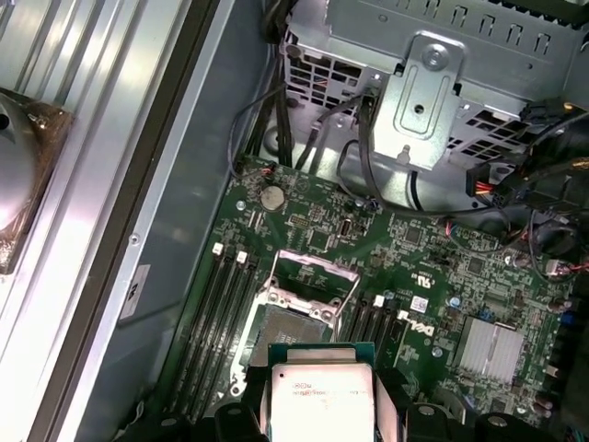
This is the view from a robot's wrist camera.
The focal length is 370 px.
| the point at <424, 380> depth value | 300 millimetres |
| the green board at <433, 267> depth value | 307 millimetres |
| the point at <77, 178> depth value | 337 millimetres |
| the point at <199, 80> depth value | 165 millimetres |
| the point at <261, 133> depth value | 330 millimetres |
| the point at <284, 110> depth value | 321 millimetres |
